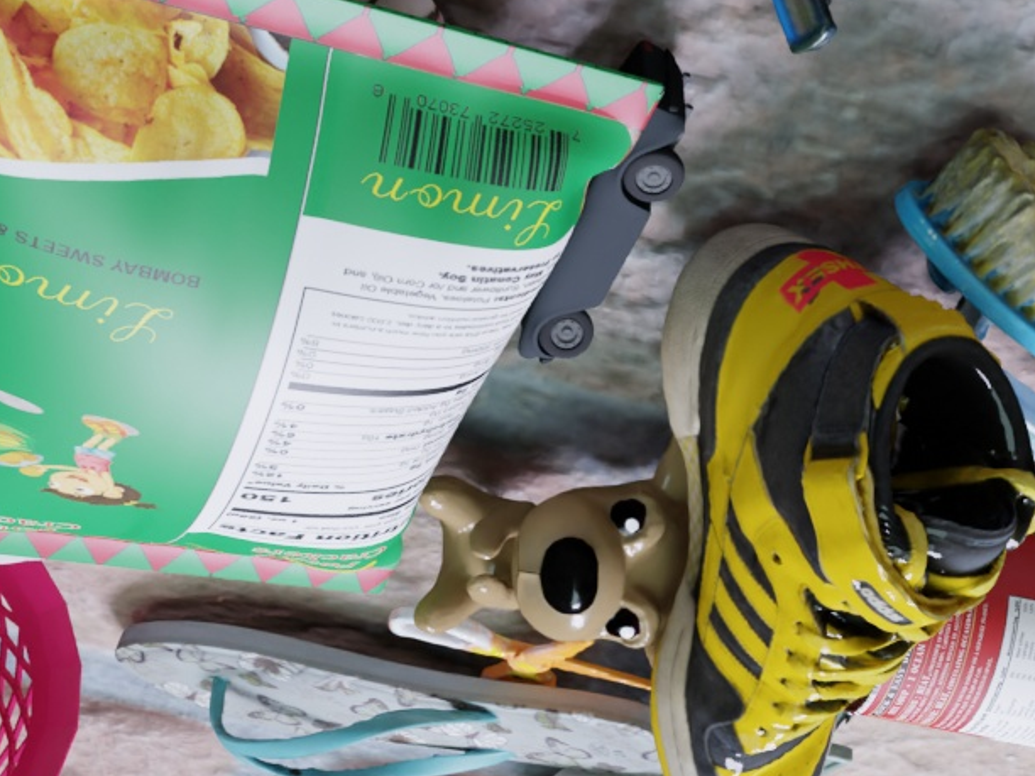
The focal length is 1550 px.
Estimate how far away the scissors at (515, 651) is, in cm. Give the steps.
Edge pixels: (390, 630), (652, 686)
True size across the view ≈ 11.8 cm
Apparent size = √((652 − 390)² + (686 − 630)²) = 268 px
Depth = focal length × true size / apparent size = 1550 × 11.8 / 268 = 68.2 cm
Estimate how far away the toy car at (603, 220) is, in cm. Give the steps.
Edge pixels: (668, 48), (548, 360)
True size across the view ≈ 10.9 cm
Apparent size = √((668 − 548)² + (360 − 48)²) = 334 px
Depth = focal length × true size / apparent size = 1550 × 10.9 / 334 = 50.6 cm
